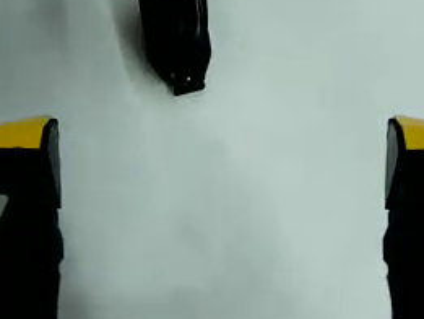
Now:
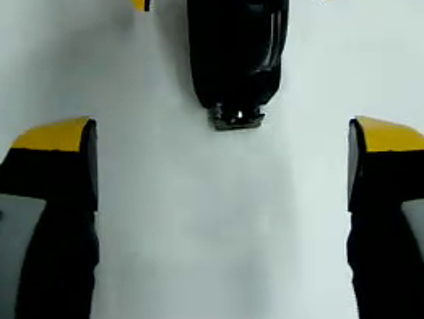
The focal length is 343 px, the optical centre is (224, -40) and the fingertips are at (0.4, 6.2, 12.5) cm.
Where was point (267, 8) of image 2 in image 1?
out of view
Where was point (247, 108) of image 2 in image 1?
[194, 74]
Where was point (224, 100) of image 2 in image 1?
[175, 73]
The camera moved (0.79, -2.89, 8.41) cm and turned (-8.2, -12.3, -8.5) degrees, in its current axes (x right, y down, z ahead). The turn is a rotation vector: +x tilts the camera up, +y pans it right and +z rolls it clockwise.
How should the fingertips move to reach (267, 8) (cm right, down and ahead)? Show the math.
Same point in image 1: out of view, so can't triangulate
Estimated depth ≈ 14.1 cm
Right of the camera = (x - centre x) × depth / focal length = (267 - 224) × 14.1 / 343 = 1.8 cm
Down from the camera = (y - centre y) × depth / focal length = (8 - (-40)) × 14.1 / 343 = 2.0 cm
From the fingertips = (right, down, depth) - fingertips = (1.8, 2.0, 14.1) - (0.4, 6.2, 12.5) = (1.4, -4.2, 1.6) cm
Between the fingers? no
